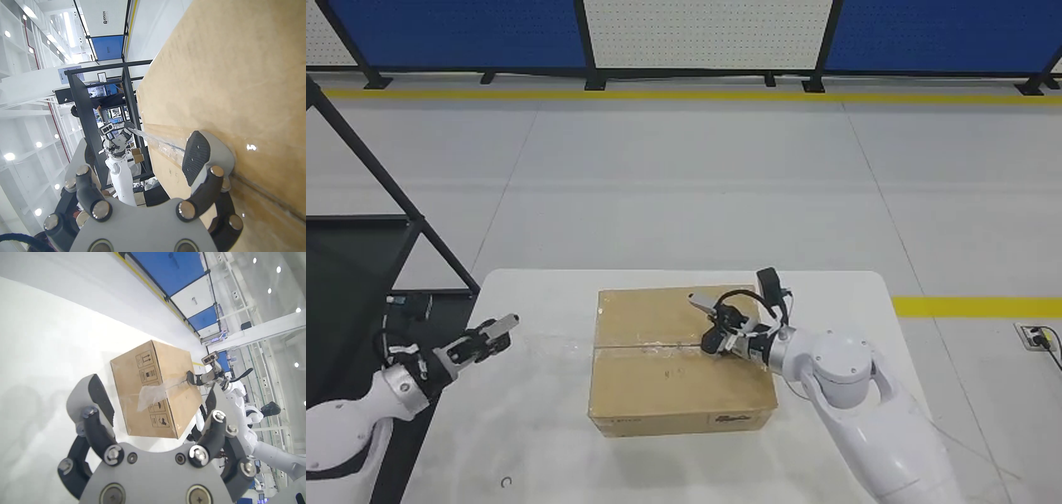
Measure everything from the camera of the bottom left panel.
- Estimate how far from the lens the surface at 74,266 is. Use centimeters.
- It's 99.4 centimeters away.
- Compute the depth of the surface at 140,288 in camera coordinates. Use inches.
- About 76.8 inches from the camera.
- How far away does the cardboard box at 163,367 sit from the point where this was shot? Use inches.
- 10.6 inches or so.
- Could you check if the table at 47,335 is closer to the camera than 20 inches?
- Yep
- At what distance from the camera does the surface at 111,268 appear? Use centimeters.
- 143.6 centimeters or so.
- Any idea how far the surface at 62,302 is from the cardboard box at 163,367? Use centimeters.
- Somewhere around 29.8 centimeters.
